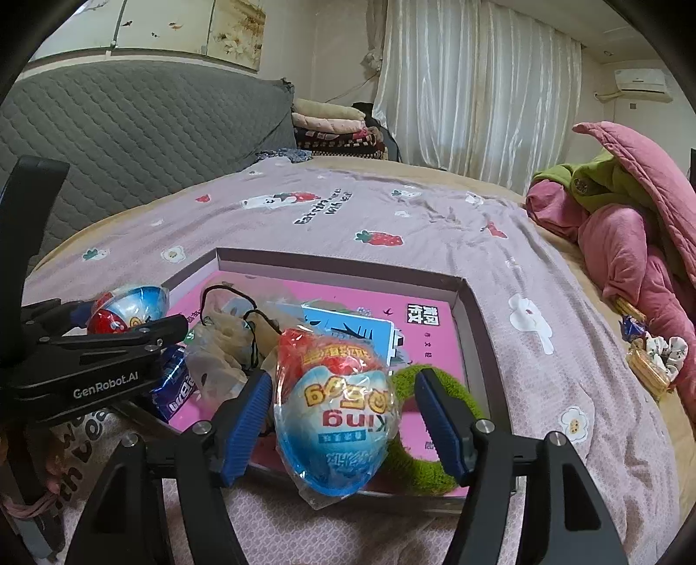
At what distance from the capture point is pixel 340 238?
1.345 ft

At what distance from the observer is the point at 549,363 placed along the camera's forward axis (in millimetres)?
201

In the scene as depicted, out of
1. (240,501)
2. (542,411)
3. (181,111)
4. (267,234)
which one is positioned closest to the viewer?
(240,501)

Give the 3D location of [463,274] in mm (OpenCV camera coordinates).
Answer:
(163, -42, 344)

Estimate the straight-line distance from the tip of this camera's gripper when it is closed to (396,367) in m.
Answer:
0.078

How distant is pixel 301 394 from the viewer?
9.4 centimetres

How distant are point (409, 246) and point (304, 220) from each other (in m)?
0.194

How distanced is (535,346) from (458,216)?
0.430 meters

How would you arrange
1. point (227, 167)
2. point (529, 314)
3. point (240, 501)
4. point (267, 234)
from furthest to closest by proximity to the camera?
point (227, 167) → point (267, 234) → point (529, 314) → point (240, 501)

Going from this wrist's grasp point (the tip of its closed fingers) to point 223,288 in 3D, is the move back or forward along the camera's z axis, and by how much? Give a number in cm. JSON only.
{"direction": "forward", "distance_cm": 3.9}

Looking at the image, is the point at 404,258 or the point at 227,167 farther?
the point at 227,167

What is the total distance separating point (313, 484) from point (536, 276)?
43.2 centimetres

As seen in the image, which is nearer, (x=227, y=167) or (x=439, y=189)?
(x=439, y=189)

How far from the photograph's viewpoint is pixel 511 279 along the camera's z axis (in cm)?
33.7

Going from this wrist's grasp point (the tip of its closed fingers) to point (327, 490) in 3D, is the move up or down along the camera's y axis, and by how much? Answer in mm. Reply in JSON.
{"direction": "down", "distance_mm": 35}

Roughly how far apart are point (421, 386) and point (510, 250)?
1.465ft

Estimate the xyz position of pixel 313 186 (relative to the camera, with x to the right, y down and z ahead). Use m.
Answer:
(-0.086, -0.317, 0.669)

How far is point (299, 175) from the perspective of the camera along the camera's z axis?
782 mm

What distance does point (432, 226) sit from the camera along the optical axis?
493 mm

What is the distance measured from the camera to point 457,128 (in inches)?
79.94

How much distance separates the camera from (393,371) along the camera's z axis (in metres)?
0.192

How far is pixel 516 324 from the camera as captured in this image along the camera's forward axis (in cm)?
25.0

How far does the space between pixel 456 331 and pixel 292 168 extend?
88.8 centimetres

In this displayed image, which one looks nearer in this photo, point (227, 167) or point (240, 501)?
point (240, 501)

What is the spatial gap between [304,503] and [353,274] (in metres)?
0.229

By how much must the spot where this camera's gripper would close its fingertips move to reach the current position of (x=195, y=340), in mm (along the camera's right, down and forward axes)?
(-99, -13, 25)

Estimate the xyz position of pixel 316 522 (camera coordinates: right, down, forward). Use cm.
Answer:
(-1.5, 11.3, 10.4)
